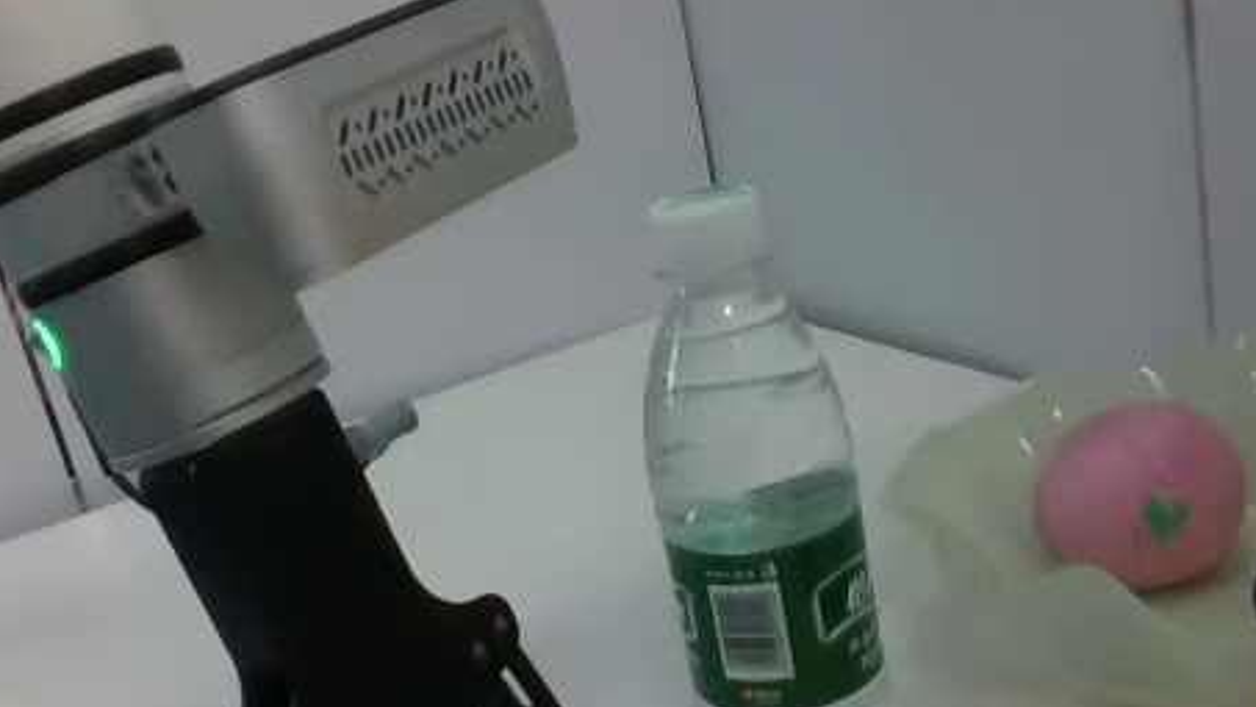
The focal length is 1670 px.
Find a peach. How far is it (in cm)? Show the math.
Position in the image: (1138, 494)
Endpoints: (1054, 454), (1238, 532)
Apparent size = sqrt((1238 - 1054)^2 + (532 - 454)^2) = 200 px
True size ≈ 6.3 cm
Distance from the camera = focal length * true size / apparent size = 1670 * 6.3 / 200 = 52.6 cm
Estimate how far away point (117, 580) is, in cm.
78.5
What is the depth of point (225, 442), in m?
0.365
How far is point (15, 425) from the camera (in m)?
0.876
